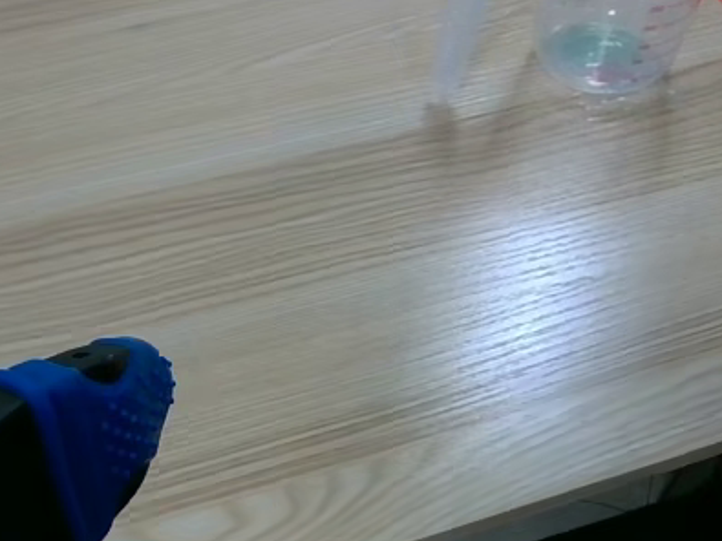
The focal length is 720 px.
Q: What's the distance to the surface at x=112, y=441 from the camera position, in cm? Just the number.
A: 9.7
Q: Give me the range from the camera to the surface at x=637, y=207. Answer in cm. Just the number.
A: 32.9
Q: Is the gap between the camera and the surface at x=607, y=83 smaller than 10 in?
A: nope
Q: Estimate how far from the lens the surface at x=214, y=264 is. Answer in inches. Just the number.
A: 12.9
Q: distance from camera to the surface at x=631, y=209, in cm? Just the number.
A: 32.8
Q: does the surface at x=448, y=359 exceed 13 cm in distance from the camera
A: yep
